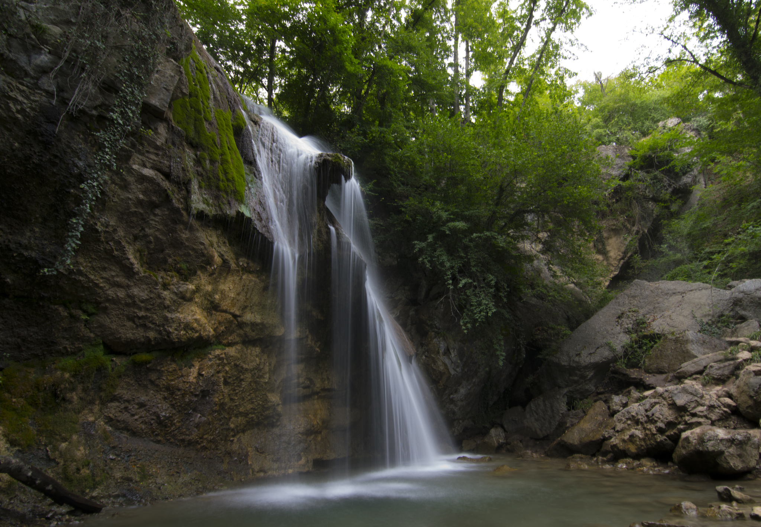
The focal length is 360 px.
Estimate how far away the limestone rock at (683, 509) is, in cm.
422.3
